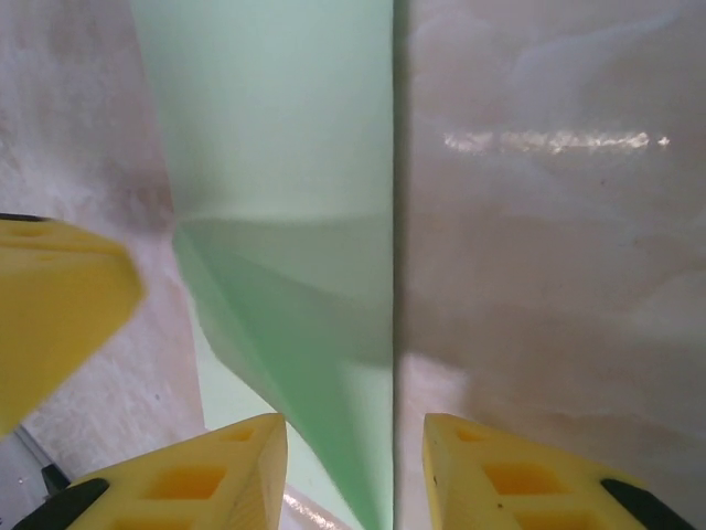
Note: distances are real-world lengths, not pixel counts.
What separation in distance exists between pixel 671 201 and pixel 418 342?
0.182ft

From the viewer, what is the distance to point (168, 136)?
141 millimetres

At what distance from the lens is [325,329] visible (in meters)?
0.12

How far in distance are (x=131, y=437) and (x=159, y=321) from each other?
0.353ft

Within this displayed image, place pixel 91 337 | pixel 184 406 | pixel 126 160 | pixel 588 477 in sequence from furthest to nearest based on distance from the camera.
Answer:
1. pixel 184 406
2. pixel 126 160
3. pixel 91 337
4. pixel 588 477

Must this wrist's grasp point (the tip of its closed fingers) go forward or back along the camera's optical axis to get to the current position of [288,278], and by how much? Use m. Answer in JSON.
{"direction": "forward", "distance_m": 0.029}

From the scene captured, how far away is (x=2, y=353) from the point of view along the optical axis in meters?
0.08

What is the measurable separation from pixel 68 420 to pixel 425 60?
0.37 metres

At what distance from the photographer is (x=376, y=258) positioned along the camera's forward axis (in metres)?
0.10

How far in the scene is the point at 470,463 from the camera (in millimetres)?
68

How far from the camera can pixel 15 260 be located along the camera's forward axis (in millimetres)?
88

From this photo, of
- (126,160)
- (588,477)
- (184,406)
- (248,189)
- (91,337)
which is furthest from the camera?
(184,406)

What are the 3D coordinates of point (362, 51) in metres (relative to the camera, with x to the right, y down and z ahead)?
(0.002, -0.045, 0.089)

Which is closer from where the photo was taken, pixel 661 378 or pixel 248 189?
pixel 661 378

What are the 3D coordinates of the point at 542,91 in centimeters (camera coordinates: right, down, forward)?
(3.1, -2.9, 7.1)

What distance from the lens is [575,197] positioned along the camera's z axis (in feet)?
0.23

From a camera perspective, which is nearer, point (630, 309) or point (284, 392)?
point (630, 309)

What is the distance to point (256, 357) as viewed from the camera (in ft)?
0.47

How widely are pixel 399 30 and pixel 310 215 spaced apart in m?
0.05

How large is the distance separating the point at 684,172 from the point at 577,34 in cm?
2.6

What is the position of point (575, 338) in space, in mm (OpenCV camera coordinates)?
(40, 12, 78)

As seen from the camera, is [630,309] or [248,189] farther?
[248,189]

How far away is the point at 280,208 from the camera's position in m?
0.12

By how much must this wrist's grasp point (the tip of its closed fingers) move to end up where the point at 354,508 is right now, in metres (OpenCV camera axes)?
(0.000, 0.037, 0.038)

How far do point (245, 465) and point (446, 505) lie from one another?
0.03 metres

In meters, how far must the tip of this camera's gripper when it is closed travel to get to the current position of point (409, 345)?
0.02

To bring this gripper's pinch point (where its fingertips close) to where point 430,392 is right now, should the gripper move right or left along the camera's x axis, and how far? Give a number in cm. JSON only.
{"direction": "right", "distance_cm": 1.7}
